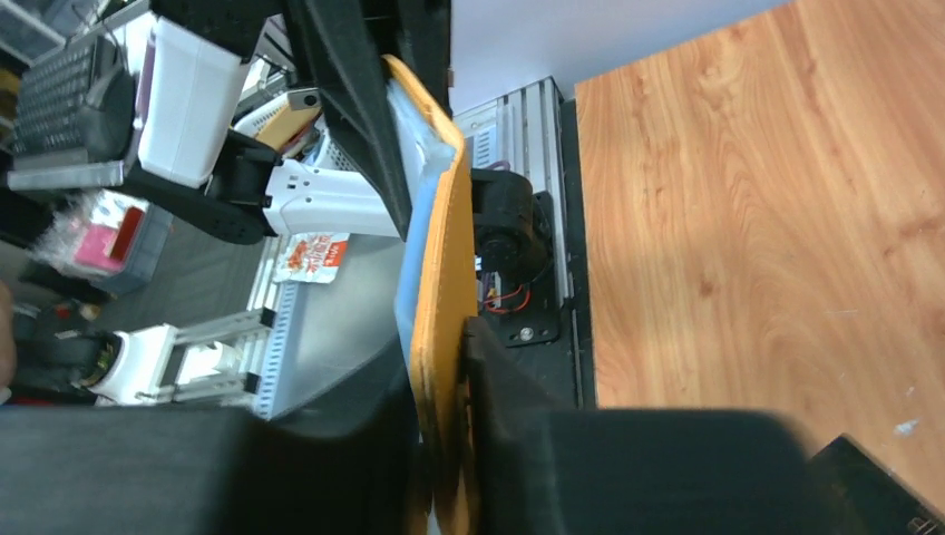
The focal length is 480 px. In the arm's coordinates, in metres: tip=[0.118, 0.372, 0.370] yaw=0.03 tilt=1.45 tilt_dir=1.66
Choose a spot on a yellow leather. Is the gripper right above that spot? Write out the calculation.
Yellow leather: at (447, 220)
Going straight down, the gripper lands at: (651, 481)
Offset right in the picture ≈ 0.022 m (measured in the arm's xy plane; from this camera angle, the point appears left of the landing spot)
Offset up in the picture ≈ 0.006 m
Picture right, in the arm's axes = (cos(yaw), sin(yaw)) = (cos(0.03), sin(0.03)) = (1.000, 0.030)
Picture up, in the arm's axes = (-sin(yaw), cos(yaw)) = (-0.030, 1.000)
Move = offset right · picture right + offset up · picture up = 0.022 · (1.000, 0.030) + 0.006 · (-0.030, 1.000) = (0.022, 0.007) m
Target = tip + move = (0.118, 0.372) + (0.022, 0.007) = (0.140, 0.379) m
Length of the move = √(0.022² + 0.007²) = 0.023 m
Lined up (within 0.02 m)? 0.023 ≥ 0.02, so no
